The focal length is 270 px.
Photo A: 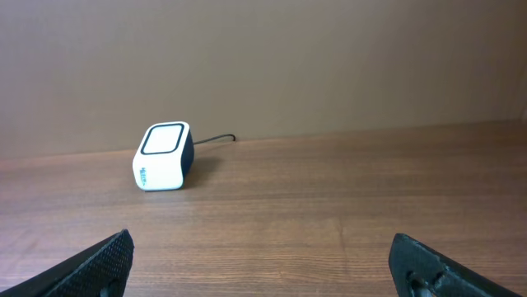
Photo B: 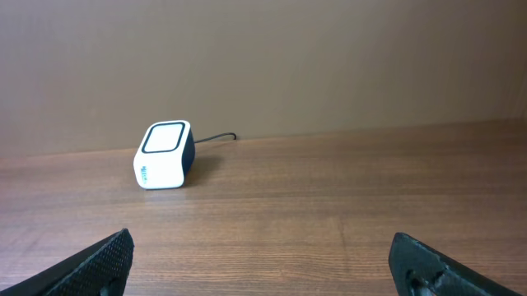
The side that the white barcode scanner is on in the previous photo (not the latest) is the left.
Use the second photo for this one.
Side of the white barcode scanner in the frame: left.
